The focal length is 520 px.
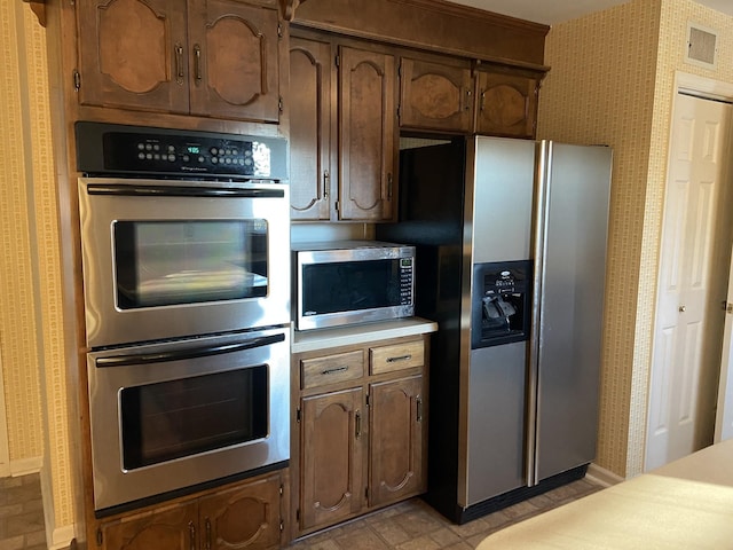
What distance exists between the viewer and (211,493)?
6.60ft

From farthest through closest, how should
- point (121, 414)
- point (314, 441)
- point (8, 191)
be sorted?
point (8, 191), point (314, 441), point (121, 414)

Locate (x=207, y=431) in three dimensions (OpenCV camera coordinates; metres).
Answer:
(-0.60, 0.59, 1.99)

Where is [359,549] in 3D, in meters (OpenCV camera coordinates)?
(-0.03, 1.25, 2.38)

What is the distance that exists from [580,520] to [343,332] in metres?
1.49

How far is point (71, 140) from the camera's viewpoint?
1.66m

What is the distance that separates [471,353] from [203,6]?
1802 millimetres

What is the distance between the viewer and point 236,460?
6.72 ft

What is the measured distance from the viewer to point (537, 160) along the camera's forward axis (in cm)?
252

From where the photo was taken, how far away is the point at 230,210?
6.30 ft

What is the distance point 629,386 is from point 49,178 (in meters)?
3.01

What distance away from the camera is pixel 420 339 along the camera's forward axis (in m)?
2.59

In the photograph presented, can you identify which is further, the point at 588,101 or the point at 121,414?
the point at 588,101

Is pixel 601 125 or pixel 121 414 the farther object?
pixel 601 125

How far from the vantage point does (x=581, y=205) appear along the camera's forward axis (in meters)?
2.70

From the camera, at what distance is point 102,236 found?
1689 millimetres

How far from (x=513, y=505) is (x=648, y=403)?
944 millimetres

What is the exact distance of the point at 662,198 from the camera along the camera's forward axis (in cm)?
277

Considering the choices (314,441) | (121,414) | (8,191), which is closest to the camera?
(121,414)

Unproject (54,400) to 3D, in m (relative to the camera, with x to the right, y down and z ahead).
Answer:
(-1.39, 0.56, 2.32)

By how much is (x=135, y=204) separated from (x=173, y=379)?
2.06 ft

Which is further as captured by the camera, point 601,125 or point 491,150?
point 601,125

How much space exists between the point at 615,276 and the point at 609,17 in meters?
1.40
